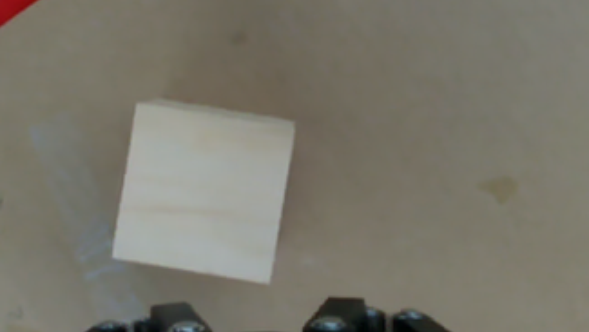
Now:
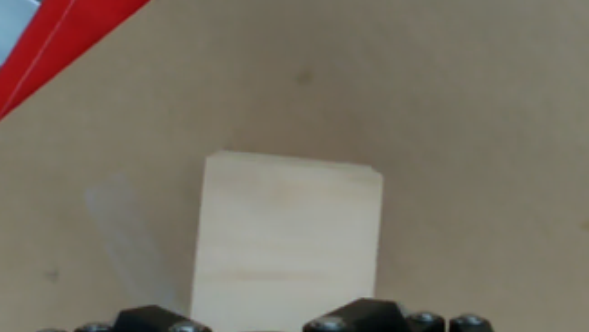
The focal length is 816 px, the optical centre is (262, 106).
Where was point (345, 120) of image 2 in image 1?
[272, 79]
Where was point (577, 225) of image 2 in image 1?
[475, 188]
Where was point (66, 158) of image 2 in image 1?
[14, 97]
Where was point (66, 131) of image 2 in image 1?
[16, 72]
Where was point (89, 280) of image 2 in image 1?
[30, 210]
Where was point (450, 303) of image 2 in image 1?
[356, 251]
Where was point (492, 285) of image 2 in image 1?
[395, 237]
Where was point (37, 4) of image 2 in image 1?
out of view
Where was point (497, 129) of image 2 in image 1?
[410, 96]
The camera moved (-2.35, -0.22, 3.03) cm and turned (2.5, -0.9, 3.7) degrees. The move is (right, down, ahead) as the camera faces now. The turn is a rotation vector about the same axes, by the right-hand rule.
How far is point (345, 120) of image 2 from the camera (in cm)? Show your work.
In image 1: (272, 79)
Lens distortion: small
Without the rotation = (272, 79) rotated by (-2.5, 0.9, -3.7) degrees = (284, 114)
Parallax in x = 284 − 345 = -61 px
Pixels from centre = 284 − 262 = 22 px
Depth = (focal length × move right − pixels from centre × move ahead) ÷ parallax = (816 × (-2.35) − 22 × 3.03) ÷ (-61) = (-1917.6 − 66.66) ÷ (-61) = -1984.26 ÷ (-61) = 32.5 cm
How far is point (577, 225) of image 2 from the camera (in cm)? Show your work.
In image 1: (475, 188)
Lens distortion: small
Without the rotation = (475, 188) rotated by (-2.5, 0.9, -3.7) degrees = (496, 210)
Parallax in x = 496 − 577 = -81 px
Pixels from centre = 496 − 262 = 234 px
Depth = (focal length × move right − pixels from centre × move ahead) ÷ parallax = (816 × (-2.35) − 234 × 3.03) ÷ (-81) = (-1917.6 − 709.02) ÷ (-81) = -2626.62 ÷ (-81) = 32.4 cm
